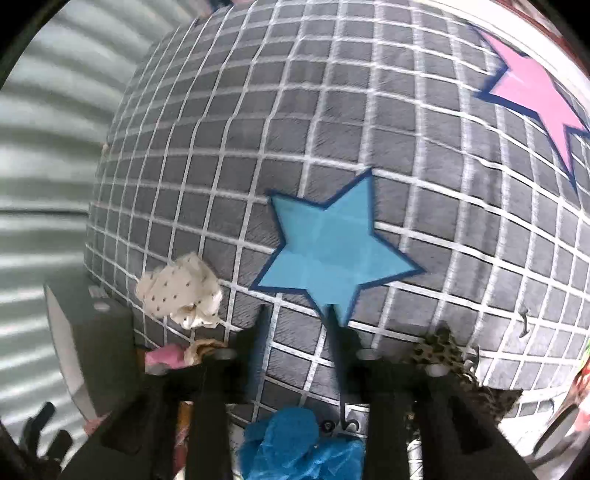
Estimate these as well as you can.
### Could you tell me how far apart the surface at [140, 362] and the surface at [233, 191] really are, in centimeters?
26.1 cm

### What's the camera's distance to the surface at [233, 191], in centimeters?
18.0 cm

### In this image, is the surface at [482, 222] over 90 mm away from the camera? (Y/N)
Y

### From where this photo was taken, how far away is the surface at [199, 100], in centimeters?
19.1 cm

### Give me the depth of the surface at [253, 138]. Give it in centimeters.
17.4 cm

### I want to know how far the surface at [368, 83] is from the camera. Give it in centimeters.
14.6 cm

